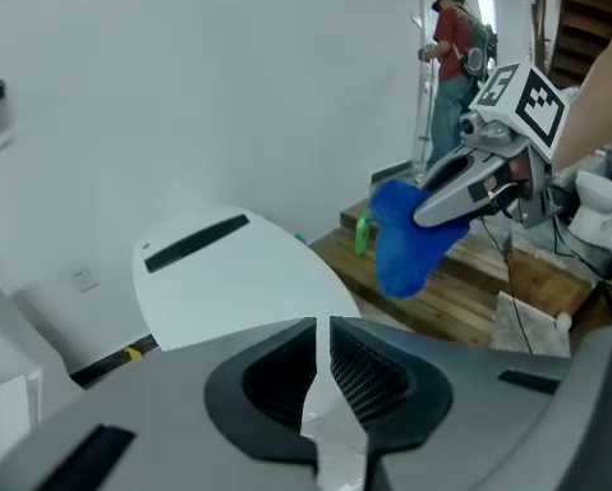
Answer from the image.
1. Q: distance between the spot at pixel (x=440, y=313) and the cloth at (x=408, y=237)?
The distance is about 75.8 centimeters.
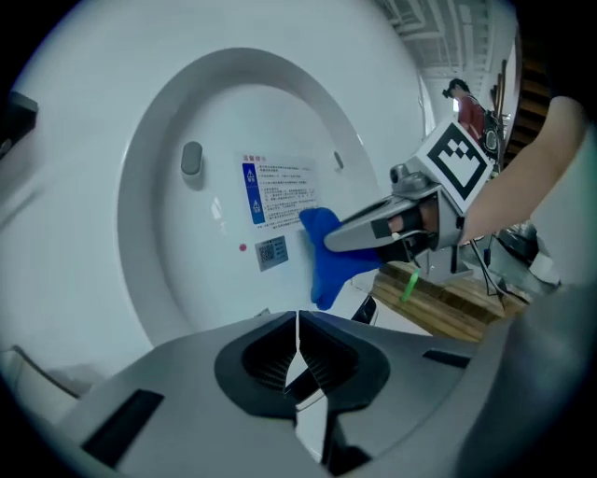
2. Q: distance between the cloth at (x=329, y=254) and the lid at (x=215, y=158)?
The distance is about 18.0 centimeters.
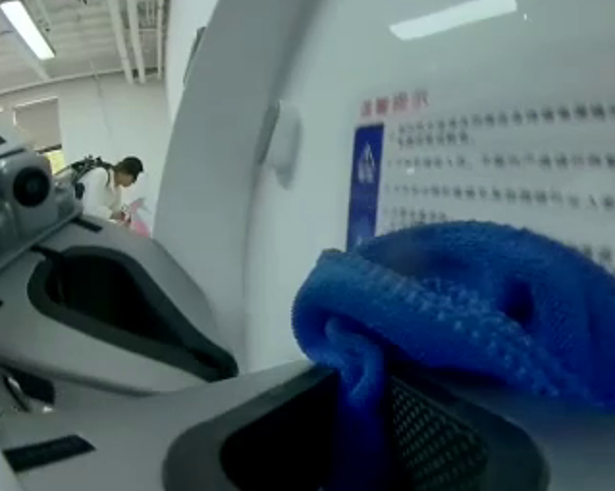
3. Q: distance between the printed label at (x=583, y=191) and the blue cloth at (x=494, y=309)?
The distance is about 4.2 centimeters.
